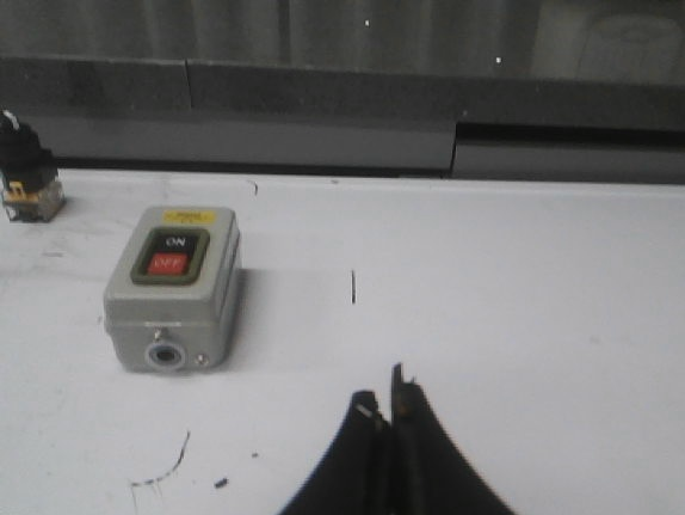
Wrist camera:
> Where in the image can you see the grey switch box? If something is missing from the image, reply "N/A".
(173, 287)
